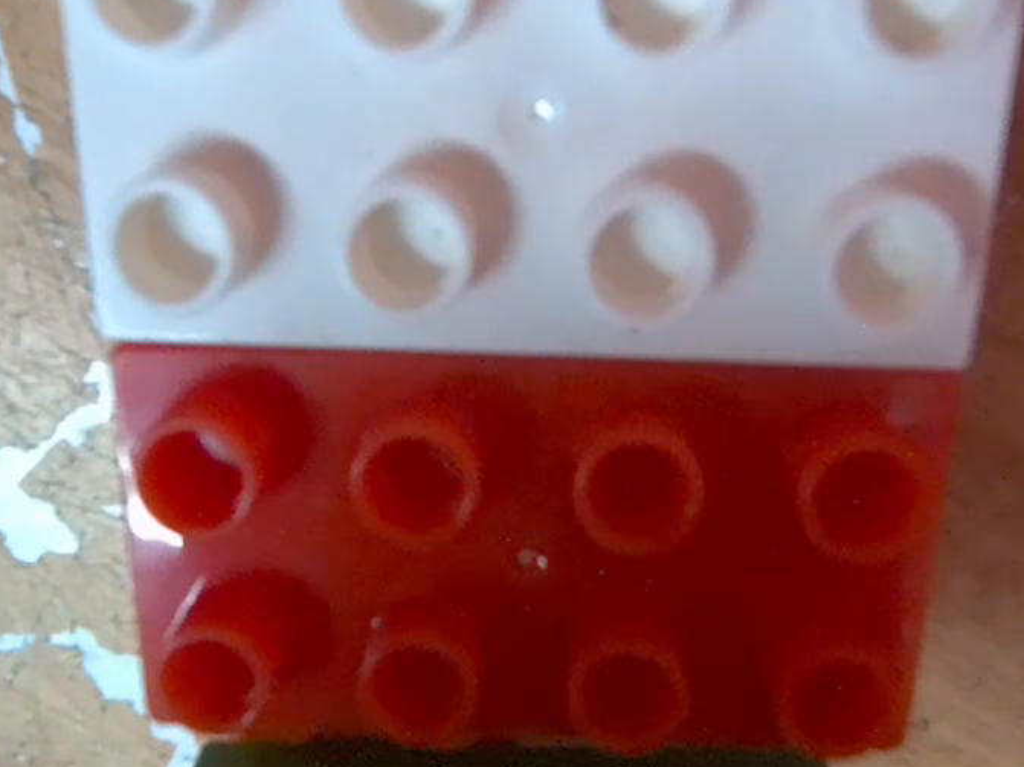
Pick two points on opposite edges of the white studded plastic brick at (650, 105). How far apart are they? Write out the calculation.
Physical size ≈ 6.7 cm
Edges: (73, 96), (1010, 111)
Size in the image = √((1010 − 73)² + (111 − 96)²) = 937 px
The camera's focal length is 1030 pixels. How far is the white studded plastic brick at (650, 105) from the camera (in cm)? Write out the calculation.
Distance = focal length × physical size / size in the image = 1030 × 6.7 / 937 = 7.4 cm
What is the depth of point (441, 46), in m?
0.071
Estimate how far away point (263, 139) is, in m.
0.075
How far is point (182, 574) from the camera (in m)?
0.085
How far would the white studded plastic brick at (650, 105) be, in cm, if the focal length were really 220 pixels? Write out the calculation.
Distance = focal length × physical size / size in the image = 220 × 6.7 / 937 = 1.6 cm
